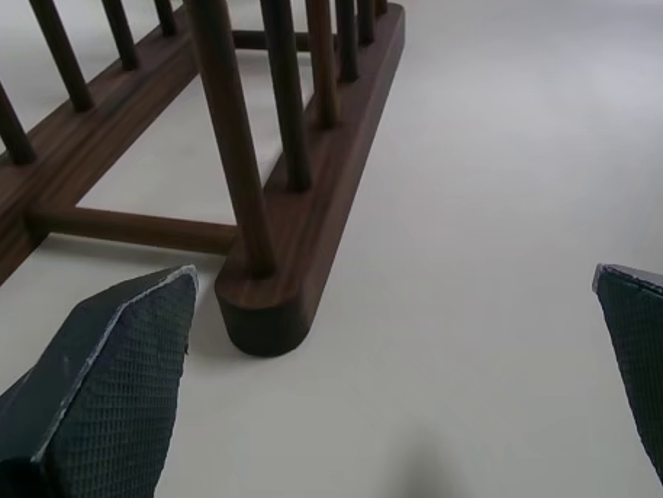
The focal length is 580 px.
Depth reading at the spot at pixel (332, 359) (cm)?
Approx. 15.6 centimetres.
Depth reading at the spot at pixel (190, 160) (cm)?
Approx. 23.4 centimetres.
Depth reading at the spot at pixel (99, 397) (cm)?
Approx. 6.8 centimetres.
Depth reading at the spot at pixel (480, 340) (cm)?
Approx. 15.7 centimetres.
